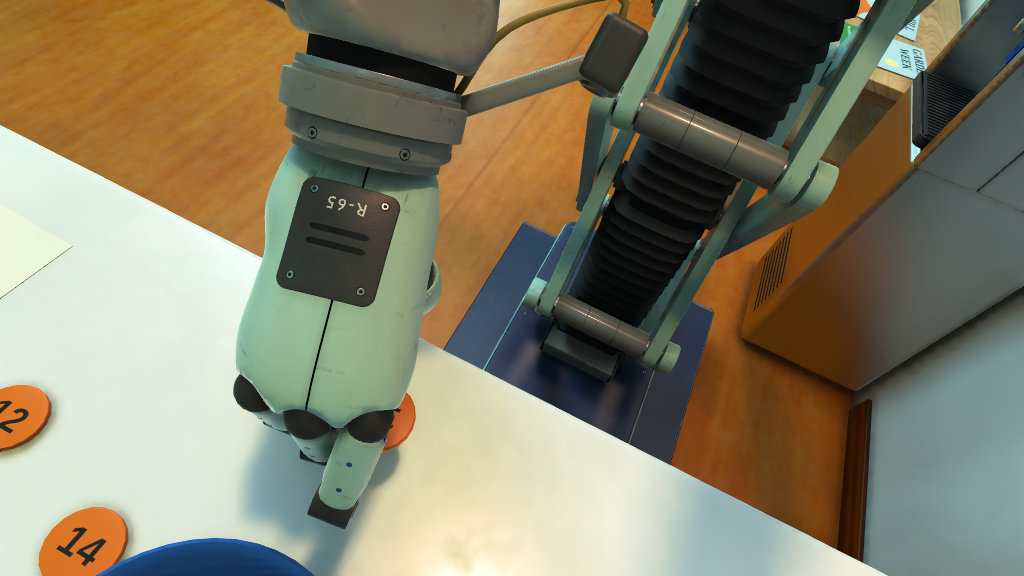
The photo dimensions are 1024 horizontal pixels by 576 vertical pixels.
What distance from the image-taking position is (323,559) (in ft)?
0.945

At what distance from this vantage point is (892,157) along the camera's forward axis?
109.9 cm

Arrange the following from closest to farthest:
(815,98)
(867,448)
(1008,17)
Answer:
(1008,17) < (867,448) < (815,98)

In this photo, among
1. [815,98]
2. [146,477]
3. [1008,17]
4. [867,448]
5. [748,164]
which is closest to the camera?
[146,477]

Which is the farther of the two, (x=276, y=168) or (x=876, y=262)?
(x=276, y=168)

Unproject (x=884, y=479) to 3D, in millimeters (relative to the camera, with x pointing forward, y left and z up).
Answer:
(1221, -799, -411)

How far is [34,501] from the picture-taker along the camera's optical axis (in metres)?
0.281

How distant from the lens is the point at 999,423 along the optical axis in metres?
0.998

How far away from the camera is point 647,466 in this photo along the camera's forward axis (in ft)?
1.136

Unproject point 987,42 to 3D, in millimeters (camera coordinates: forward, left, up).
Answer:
(1066, -891, 460)

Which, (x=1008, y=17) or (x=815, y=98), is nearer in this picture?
(x=1008, y=17)

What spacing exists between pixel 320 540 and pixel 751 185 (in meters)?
0.701

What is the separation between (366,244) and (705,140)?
0.484 meters

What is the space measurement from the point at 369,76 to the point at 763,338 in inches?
58.29

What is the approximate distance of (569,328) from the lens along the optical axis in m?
1.110

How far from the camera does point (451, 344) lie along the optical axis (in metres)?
1.216

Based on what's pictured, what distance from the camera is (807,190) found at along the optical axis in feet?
1.877

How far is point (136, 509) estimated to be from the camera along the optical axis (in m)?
0.286

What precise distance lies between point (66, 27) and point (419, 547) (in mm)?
2193

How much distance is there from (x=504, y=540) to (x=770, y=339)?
1334mm

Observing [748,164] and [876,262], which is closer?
[748,164]

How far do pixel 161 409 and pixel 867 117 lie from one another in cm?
232.9

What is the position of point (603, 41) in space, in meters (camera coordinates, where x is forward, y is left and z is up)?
(0.209, -0.034, 0.091)
